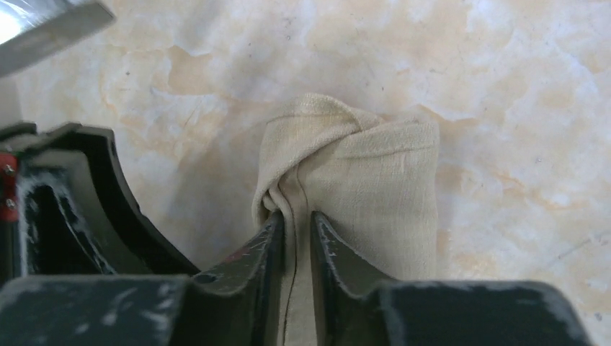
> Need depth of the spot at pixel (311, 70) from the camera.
approximately 17 cm
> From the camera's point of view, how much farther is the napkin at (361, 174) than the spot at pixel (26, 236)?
approximately 6 cm
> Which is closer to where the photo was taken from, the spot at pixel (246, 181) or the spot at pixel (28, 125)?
the spot at pixel (28, 125)
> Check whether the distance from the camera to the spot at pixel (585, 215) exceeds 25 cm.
no
